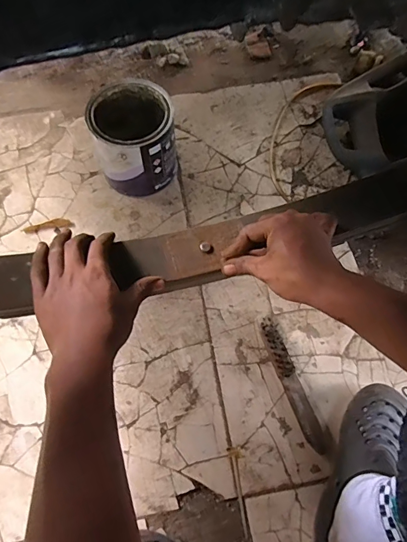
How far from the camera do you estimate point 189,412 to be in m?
0.64

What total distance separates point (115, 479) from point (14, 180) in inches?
25.81

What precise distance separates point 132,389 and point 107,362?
32.3cm

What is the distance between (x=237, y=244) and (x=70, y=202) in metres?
0.44

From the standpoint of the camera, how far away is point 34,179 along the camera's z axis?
2.547 feet

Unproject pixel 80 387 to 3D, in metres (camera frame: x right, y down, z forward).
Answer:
(-0.098, 0.093, 0.318)

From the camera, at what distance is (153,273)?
455 mm

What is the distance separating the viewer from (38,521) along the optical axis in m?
0.26

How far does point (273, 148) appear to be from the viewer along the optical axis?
81.6 centimetres

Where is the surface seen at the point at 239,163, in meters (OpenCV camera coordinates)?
(0.072, -0.218, 0.806)

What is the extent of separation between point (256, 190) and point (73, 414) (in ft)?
1.93

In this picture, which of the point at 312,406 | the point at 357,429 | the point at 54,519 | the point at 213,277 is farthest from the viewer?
the point at 312,406

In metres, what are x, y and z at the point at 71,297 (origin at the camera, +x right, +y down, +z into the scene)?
(-0.127, 0.026, 0.384)

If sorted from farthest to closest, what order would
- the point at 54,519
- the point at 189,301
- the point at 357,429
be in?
the point at 189,301, the point at 357,429, the point at 54,519

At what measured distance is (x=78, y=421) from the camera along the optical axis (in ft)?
0.99

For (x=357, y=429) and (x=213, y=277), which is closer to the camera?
(x=213, y=277)

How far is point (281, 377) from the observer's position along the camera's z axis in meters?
0.65

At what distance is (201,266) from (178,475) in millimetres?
346

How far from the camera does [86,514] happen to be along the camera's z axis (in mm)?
266

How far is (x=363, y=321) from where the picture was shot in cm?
35.5

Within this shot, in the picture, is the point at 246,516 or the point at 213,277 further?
the point at 246,516

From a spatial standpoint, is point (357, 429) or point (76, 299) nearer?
point (76, 299)

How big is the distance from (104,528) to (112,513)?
0.036 ft
